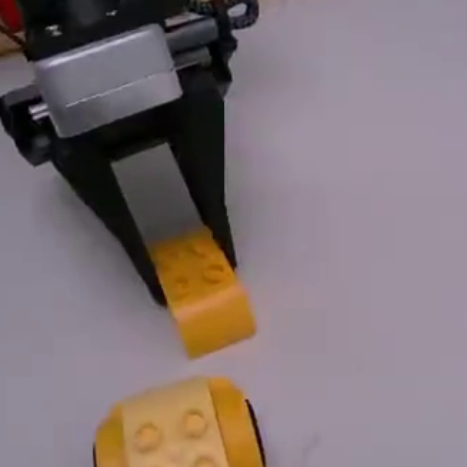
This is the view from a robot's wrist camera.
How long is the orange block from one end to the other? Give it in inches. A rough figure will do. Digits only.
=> 2
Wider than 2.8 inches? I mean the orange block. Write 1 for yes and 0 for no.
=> 0
